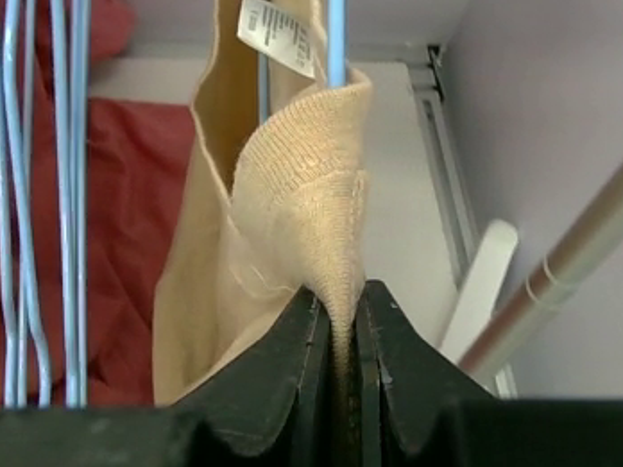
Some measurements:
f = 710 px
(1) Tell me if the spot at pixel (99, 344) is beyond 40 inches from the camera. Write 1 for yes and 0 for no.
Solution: 0
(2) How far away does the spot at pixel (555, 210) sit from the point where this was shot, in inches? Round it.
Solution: 22 inches.
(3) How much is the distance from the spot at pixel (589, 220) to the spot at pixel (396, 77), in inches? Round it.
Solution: 18 inches.
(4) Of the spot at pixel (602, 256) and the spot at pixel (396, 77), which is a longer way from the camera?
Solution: The spot at pixel (396, 77).
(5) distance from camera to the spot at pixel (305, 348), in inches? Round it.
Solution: 4 inches.
